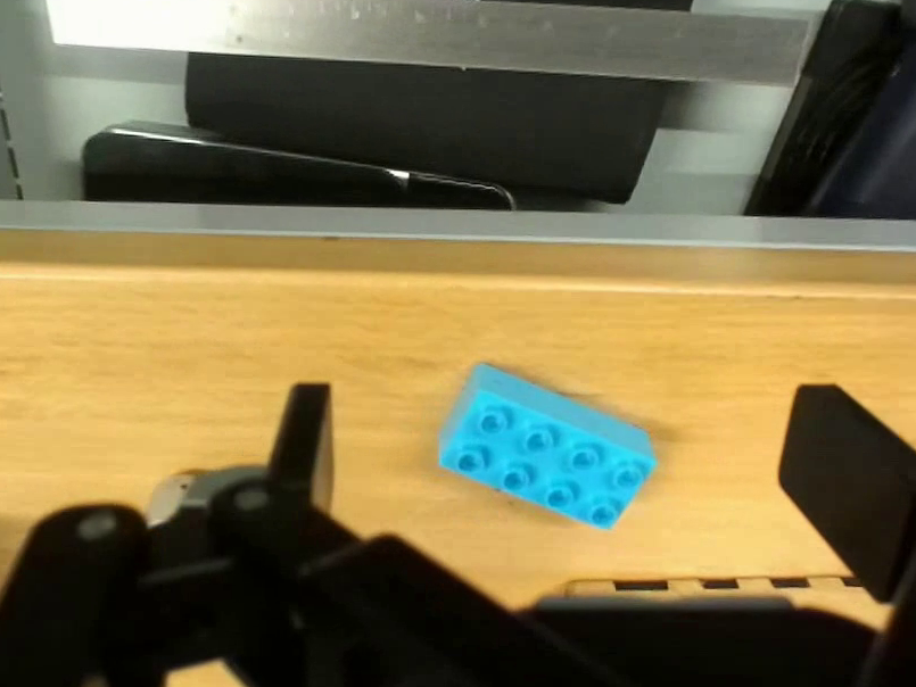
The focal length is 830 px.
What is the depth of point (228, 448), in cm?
30.3
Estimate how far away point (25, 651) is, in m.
0.085
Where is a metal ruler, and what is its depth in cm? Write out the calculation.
Pixel: (419, 30)
Opposite edges: (47, 12), (807, 52)
Size in the image = √((807 − 47)² + (52 − 12)²) = 761 px
Real size ≈ 30.7 cm
Depth = focal length × real size ÷ size in the image = 830 × 30.7 ÷ 761 = 33.5 cm
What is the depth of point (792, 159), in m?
0.374
